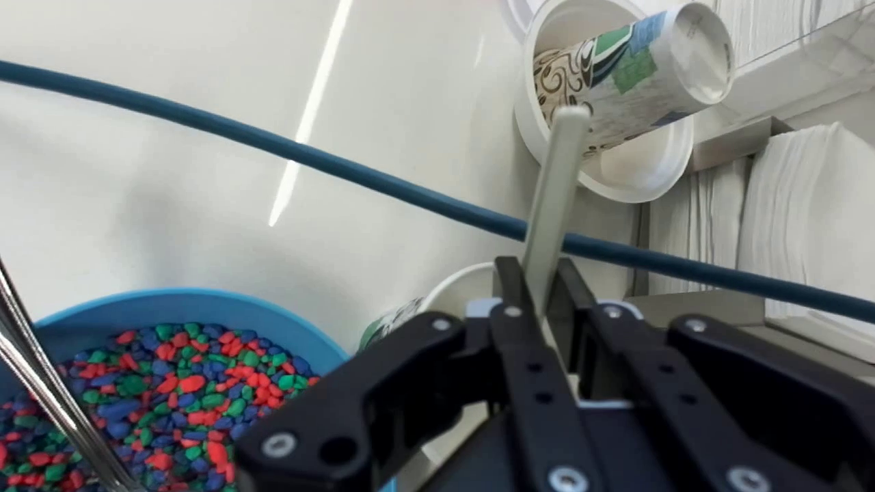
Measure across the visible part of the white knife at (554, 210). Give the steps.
True span ≈ 1.1 cm
Edge pixels: (532, 205), (568, 213)
Apparent span = √((568 - 532)² + (213 - 205)²) = 37 px
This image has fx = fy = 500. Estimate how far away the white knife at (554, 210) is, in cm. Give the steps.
Distance = focal length × true span / apparent span = 500 × 1.1 / 37 = 14.9 cm
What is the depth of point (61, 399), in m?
0.173
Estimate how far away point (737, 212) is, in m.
0.340
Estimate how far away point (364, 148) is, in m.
0.311
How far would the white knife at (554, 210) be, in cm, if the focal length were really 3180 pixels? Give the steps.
Distance = focal length × true span / apparent span = 3180 × 1.1 / 37 = 94.5 cm
